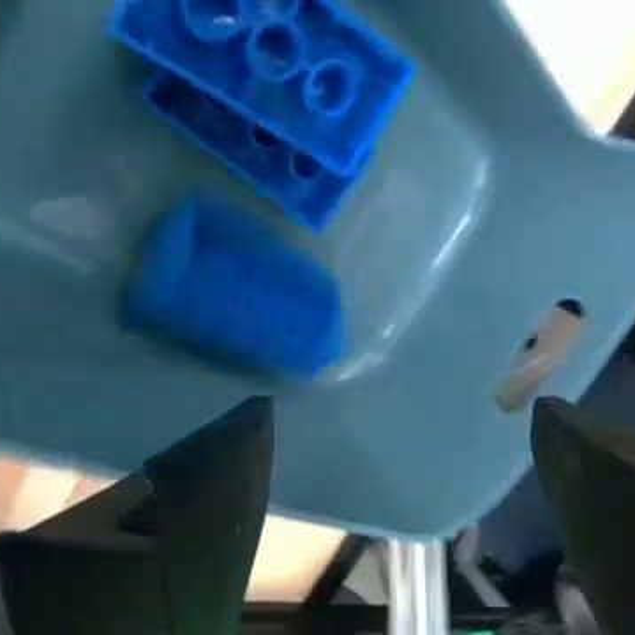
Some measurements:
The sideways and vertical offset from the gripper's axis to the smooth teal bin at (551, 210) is 0.07 m right and 0.02 m up.
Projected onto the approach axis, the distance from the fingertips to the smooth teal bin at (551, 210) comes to 0.12 m.
